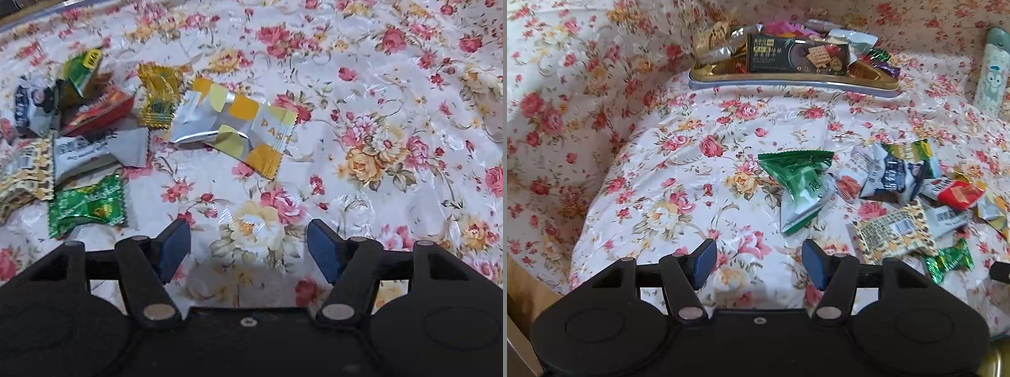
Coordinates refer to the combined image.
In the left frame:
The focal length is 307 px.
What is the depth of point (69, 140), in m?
0.18
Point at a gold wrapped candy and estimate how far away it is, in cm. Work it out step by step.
Position in the image: (159, 96)
Edges: (144, 96), (181, 96)
Apparent size = 181 - 144 = 37 px
Real size ≈ 2.5 cm
Depth = focal length * real size / apparent size = 307 * 2.5 / 37 = 20.7 cm
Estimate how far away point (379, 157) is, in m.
0.19
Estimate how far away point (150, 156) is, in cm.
19.6
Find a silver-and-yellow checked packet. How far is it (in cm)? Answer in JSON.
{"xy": [239, 130], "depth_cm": 18.7}
